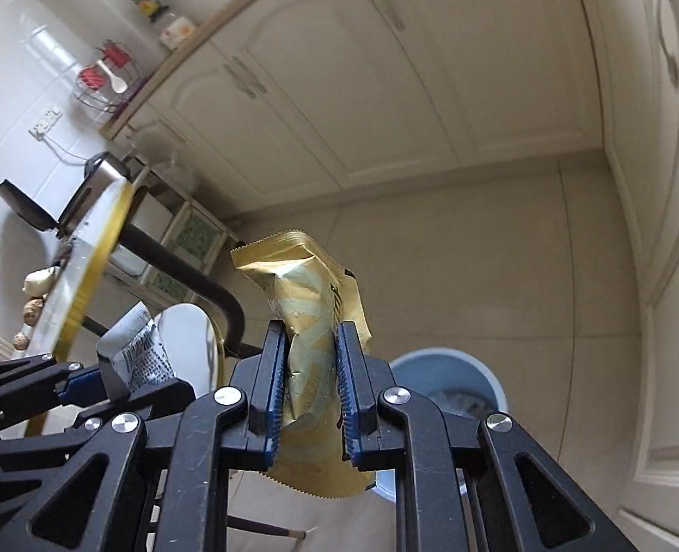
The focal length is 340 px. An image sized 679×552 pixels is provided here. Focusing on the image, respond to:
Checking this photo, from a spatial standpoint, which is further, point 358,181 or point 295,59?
point 358,181

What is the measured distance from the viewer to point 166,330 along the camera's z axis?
1.853ft

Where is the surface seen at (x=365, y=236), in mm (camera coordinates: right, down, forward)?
(85, -128, 1082)

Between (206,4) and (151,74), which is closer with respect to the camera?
(206,4)

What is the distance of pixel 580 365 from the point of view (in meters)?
0.55

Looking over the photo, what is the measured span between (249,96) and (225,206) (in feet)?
2.15

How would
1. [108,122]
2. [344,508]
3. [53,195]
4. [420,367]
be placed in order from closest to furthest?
[420,367]
[344,508]
[53,195]
[108,122]

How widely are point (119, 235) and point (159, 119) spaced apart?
95.0 centimetres

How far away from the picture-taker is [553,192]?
0.77 meters

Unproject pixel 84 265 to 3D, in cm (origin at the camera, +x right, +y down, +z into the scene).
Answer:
(-22.3, -0.5, 23.3)

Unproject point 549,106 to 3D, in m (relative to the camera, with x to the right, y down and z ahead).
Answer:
(0.506, -0.377, 0.598)

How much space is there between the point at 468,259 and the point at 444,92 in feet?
1.39

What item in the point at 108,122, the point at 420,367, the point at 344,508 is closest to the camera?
the point at 420,367

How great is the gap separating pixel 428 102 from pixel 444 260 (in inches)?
16.16

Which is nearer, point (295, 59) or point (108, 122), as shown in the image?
point (295, 59)

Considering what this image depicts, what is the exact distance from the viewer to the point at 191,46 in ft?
2.25

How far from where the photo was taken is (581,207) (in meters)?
0.69

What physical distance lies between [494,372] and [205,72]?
1.07m

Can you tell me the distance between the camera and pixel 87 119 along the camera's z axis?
104.5 centimetres

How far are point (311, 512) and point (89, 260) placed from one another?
774mm

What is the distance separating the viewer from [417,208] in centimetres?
101.7

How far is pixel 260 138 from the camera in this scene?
0.97 metres

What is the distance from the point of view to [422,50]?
59.0cm
